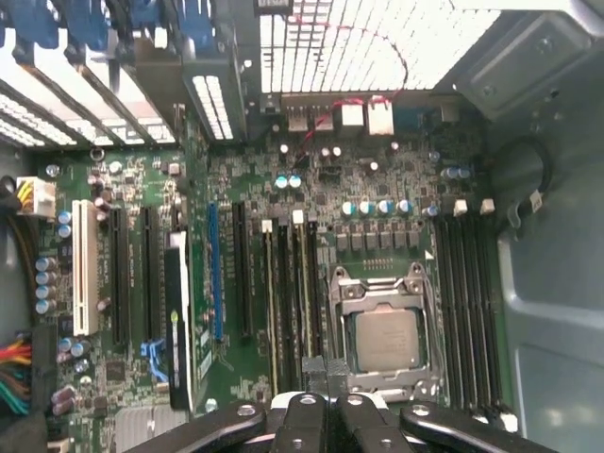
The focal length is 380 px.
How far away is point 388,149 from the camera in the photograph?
271mm

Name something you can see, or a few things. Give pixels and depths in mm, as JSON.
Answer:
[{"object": "white end clips", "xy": [297, 217], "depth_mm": 247}]

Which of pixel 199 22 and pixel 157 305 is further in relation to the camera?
pixel 157 305

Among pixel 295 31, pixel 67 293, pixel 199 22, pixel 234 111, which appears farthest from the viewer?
pixel 67 293

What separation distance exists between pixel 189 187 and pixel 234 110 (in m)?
0.054

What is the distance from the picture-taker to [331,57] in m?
0.197

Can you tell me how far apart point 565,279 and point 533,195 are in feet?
0.182

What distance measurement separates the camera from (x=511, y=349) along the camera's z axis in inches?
10.43

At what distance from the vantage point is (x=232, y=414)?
9.4cm

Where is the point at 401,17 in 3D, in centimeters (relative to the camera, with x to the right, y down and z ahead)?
(4.6, -9.7, 16.8)

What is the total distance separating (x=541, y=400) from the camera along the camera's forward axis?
24.1 cm

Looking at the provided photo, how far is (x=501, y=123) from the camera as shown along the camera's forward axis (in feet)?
0.840

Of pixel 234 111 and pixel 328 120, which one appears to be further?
pixel 328 120

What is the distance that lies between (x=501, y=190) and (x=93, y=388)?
1.027 ft

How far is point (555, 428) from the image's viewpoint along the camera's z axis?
0.231m

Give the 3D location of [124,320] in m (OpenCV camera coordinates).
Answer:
(-0.116, 0.058, 0.244)

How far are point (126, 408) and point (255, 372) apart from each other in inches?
3.40

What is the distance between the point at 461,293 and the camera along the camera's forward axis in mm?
269
